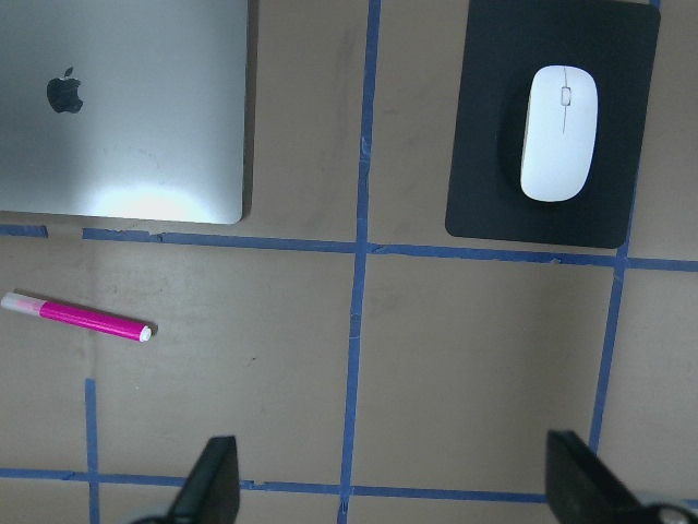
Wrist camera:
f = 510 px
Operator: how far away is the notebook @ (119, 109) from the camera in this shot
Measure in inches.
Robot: 17.0 inches.
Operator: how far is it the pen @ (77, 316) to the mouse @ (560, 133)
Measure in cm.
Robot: 45.0 centimetres.
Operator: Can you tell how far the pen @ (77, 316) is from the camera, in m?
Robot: 0.459 metres.
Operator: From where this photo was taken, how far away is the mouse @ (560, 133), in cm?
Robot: 42.1 centimetres.
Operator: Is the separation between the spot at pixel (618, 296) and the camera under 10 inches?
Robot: No.
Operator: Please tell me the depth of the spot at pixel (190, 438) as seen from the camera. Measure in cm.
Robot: 48.9 centimetres.
